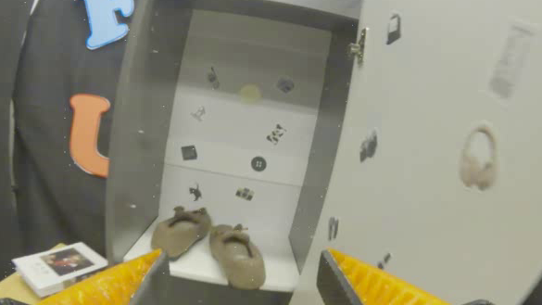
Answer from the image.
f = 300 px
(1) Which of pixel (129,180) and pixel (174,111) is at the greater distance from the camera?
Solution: Between pixel (174,111) and pixel (129,180), the one that lies farther from the camera is pixel (174,111).
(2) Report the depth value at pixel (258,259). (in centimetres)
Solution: Seen from the camera, pixel (258,259) lies at a depth of 49.5 centimeters.
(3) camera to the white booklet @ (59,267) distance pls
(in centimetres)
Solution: In this image, the depth of the white booklet @ (59,267) is roughly 60.7 centimeters.
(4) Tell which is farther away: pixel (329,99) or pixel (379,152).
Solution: Between pixel (379,152) and pixel (329,99), the one that lies farther from the camera is pixel (329,99).
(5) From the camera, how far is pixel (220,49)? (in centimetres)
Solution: The camera sees pixel (220,49) at a depth of 67.2 centimeters.
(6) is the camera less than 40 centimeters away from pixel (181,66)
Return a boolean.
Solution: False
